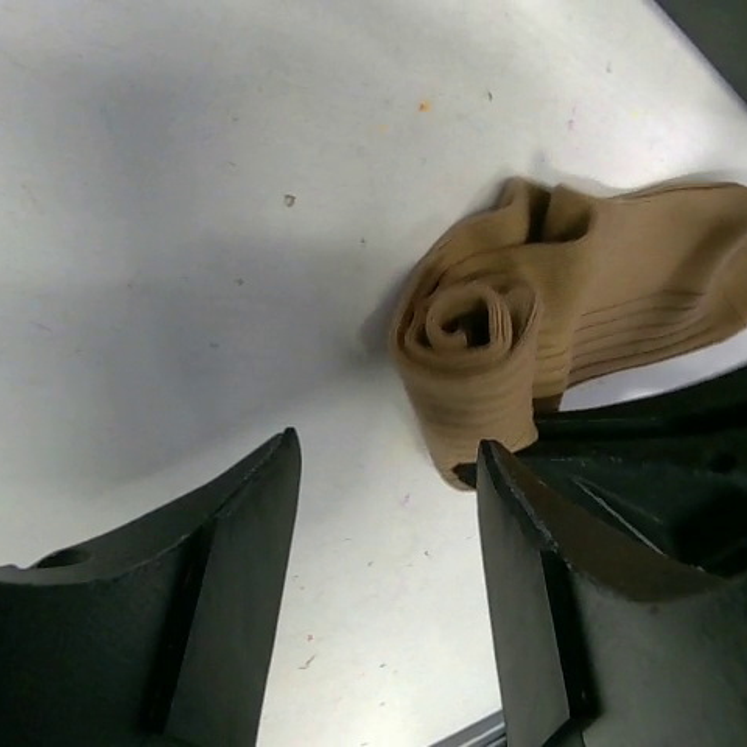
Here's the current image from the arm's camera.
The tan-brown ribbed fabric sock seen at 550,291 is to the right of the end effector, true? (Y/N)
Y
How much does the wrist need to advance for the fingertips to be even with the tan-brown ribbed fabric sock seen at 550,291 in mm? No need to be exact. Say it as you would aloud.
sixty-four millimetres
